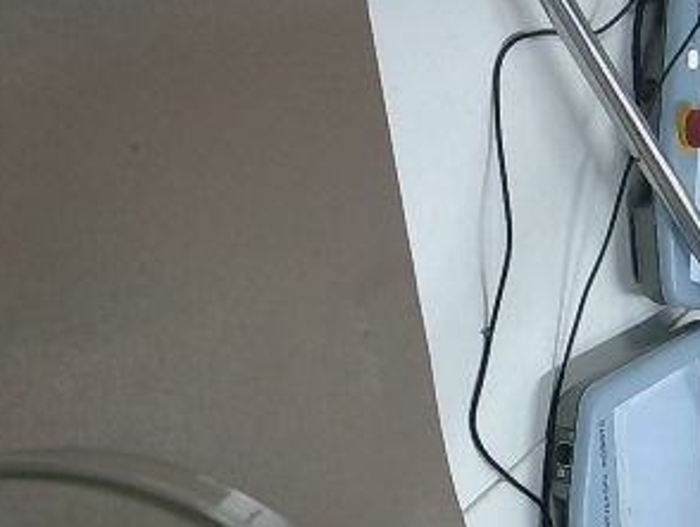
Input: Distance, the surface at <270, 418> to the surface at <667, 456>? Use cm. Format: JSON
Output: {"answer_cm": 48}
Input: What's the range from the camera to the surface at <389, 320>? Use cm. Format: JSON
Output: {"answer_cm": 41}
Input: How far from the camera would you say the surface at <270, 418> is? Use cm. Format: JSON
Output: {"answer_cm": 37}
Input: Has the surface at <598, 439> got more than 100 cm of space between it and the camera? Format: JSON
Output: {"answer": false}
Input: From the camera, how far is the surface at <667, 456>? Use cm. Format: JSON
Output: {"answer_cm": 78}
Input: Tell me if the surface at <248, 122> is nearer to the camera than 20 cm. Format: JSON
Output: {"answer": false}
Input: How far does the camera sit from the surface at <241, 184>? Use cm. Format: JSON
Output: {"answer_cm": 36}
